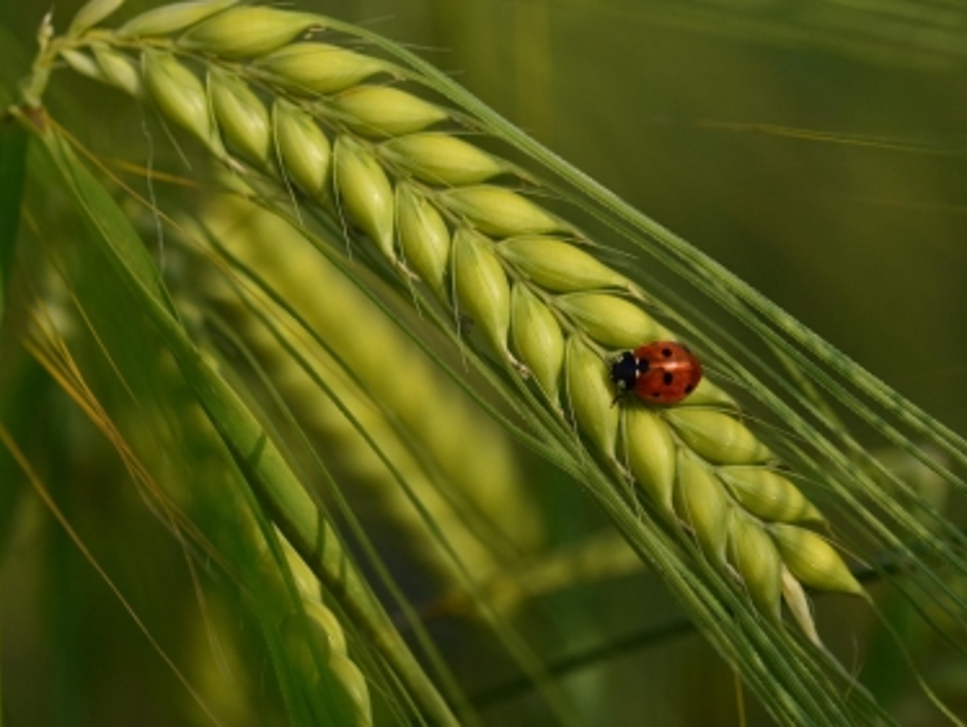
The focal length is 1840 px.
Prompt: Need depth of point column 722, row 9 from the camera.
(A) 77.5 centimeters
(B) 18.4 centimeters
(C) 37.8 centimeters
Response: (B)

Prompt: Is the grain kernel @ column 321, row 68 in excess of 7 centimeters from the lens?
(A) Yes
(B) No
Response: (A)

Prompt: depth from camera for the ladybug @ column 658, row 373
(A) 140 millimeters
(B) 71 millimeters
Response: (A)

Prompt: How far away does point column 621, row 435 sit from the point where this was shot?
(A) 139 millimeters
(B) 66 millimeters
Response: (A)

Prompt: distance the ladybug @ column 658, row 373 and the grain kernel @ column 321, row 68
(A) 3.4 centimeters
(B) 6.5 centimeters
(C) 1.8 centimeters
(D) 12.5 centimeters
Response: (A)

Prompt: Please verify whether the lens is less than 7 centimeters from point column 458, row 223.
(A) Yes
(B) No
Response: (B)

